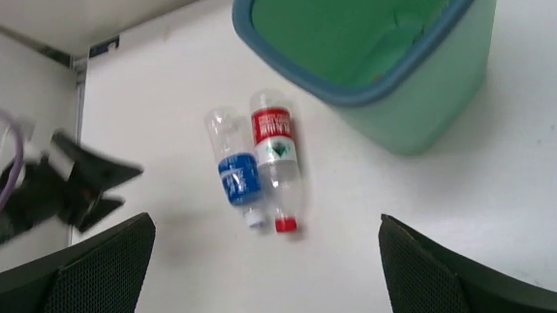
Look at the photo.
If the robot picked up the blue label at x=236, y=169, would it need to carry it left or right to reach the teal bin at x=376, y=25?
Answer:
Right
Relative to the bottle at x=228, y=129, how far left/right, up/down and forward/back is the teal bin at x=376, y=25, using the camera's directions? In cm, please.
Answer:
23.1 cm right, 13.8 cm up, 10.8 cm back
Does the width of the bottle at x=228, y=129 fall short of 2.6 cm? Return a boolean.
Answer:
False
